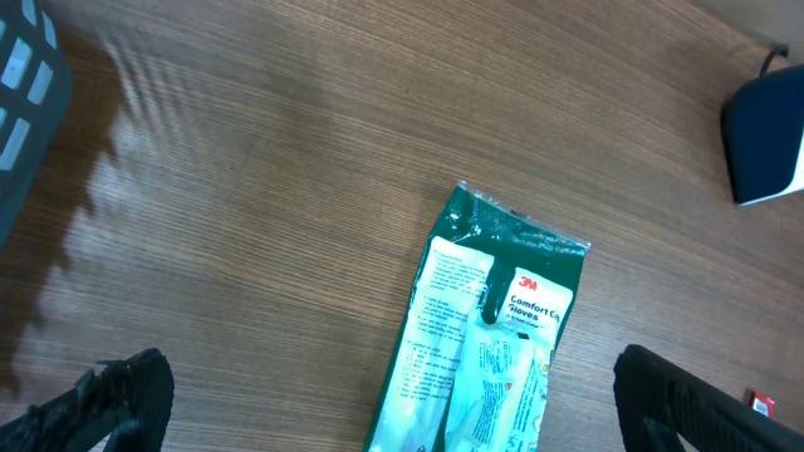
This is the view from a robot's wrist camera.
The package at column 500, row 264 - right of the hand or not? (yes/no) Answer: yes
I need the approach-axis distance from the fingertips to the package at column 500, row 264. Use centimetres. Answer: 20.0cm
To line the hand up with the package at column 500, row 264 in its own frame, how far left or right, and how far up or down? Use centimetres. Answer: right 7.5cm, down 9.2cm
